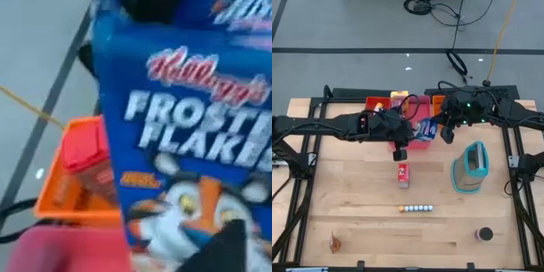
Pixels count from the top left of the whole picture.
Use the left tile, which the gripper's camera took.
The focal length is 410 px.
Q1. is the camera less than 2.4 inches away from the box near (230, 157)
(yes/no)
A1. no

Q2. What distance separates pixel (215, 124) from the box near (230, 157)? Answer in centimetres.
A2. about 1.1 centimetres

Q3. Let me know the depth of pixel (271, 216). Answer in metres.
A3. about 0.120 metres

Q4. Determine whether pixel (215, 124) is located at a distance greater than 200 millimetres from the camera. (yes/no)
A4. no

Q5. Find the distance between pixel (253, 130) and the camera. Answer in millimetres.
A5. about 108 millimetres

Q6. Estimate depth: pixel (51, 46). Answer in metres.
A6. about 2.354 metres

